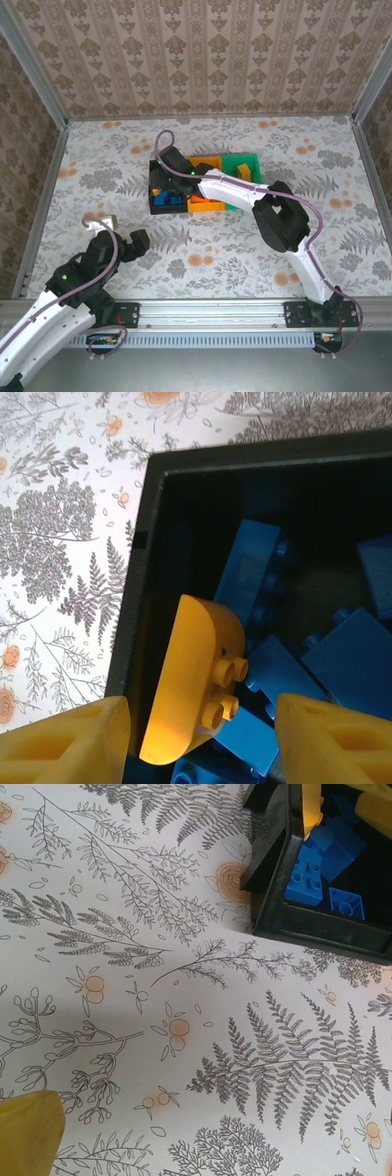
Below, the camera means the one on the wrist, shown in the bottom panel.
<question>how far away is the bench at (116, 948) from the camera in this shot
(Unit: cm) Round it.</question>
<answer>22 cm from the camera.</answer>
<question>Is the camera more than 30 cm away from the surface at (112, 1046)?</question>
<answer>No.</answer>
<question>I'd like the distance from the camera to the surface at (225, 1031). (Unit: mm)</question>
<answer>About 219 mm from the camera.</answer>
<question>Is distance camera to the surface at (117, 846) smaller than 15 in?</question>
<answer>Yes.</answer>
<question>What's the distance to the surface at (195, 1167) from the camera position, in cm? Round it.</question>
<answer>That's 19 cm.</answer>
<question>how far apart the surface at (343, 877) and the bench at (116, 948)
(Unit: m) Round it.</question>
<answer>0.22 m</answer>
